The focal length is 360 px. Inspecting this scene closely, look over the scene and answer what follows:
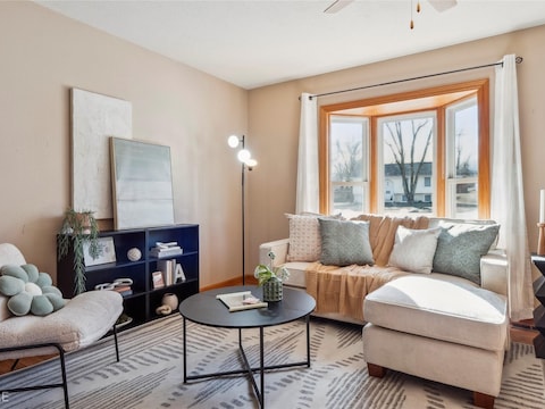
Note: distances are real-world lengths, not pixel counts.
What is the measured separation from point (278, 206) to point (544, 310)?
279cm

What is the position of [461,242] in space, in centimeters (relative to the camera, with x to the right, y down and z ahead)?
(150, 30, 289)

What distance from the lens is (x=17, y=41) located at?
257cm

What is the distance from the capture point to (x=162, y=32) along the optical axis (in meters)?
3.13

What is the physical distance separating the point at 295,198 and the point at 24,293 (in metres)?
2.89

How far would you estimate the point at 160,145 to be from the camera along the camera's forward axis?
357cm

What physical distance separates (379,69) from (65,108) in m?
3.01

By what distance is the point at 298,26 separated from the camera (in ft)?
9.94

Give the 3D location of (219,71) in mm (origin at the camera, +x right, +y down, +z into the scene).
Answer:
(-594, -1500, 4078)

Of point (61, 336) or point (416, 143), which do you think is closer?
point (61, 336)

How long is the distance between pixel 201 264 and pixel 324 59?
2.58 meters

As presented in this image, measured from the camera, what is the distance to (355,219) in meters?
3.68

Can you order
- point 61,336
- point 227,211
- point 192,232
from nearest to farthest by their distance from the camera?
point 61,336, point 192,232, point 227,211

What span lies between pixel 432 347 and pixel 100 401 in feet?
6.01

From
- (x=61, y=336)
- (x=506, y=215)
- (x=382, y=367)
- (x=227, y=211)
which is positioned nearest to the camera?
(x=61, y=336)

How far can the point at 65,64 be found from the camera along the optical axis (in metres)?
2.85

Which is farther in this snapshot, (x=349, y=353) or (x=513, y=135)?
(x=513, y=135)

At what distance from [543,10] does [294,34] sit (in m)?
1.93

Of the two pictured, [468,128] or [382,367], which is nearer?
[382,367]

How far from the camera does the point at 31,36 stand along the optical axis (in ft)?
8.67

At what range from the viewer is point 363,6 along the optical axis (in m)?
2.71

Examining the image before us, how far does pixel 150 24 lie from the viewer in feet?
9.79

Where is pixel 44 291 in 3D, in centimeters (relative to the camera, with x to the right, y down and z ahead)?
(-143, 54, 227)
